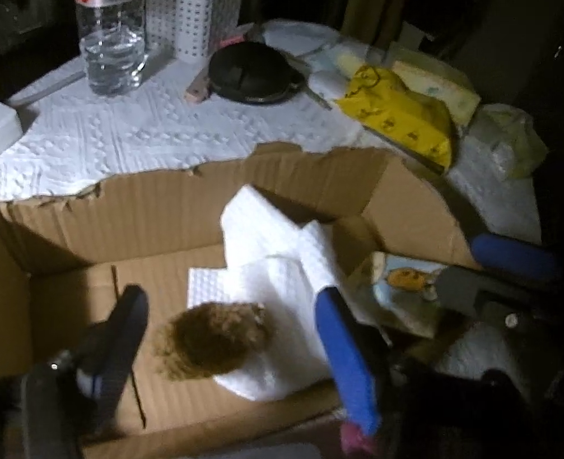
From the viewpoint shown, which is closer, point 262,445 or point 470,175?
point 262,445

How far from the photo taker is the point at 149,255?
0.208m

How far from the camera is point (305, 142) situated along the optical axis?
12.84 inches

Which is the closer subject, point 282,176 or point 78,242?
point 78,242

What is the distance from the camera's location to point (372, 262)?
0.216 meters

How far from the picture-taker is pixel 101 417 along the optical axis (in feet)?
0.217

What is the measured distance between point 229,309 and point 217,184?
0.076 m

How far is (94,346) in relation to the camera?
76 millimetres

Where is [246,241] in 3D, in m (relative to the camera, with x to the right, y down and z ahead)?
(-0.020, 0.007, 0.195)

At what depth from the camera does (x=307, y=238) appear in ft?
0.565

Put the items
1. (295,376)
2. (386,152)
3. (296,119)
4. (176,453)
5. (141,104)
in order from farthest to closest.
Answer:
1. (296,119)
2. (141,104)
3. (386,152)
4. (295,376)
5. (176,453)

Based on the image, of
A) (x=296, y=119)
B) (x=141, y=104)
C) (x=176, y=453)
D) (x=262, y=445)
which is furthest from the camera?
(x=296, y=119)

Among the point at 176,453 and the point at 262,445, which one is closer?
the point at 176,453

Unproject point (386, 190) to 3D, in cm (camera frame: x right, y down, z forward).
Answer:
(7.9, -2.8, 24.8)

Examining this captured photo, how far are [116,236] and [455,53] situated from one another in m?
2.145

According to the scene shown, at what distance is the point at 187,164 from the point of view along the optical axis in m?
0.270

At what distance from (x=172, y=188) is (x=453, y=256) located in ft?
0.582

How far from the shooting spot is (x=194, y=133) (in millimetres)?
296

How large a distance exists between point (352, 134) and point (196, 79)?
6.96 inches

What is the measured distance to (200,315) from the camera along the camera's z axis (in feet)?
0.451

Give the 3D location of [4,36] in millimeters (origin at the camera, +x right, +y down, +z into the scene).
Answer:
(-418, -297, 335)

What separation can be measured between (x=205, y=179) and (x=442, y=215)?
15.1cm
